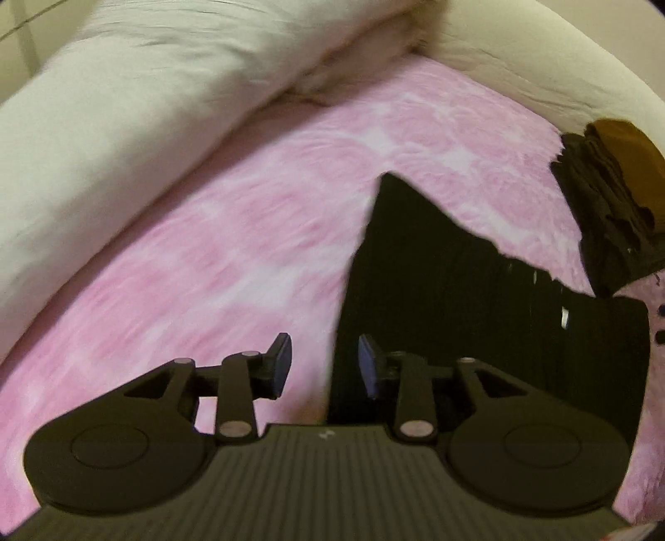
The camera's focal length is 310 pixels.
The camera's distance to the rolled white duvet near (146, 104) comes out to 22 centimetres.
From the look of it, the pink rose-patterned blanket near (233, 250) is 29 centimetres from the camera.
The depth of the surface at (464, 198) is 35 centimetres.
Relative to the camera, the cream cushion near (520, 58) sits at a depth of 46 centimetres.
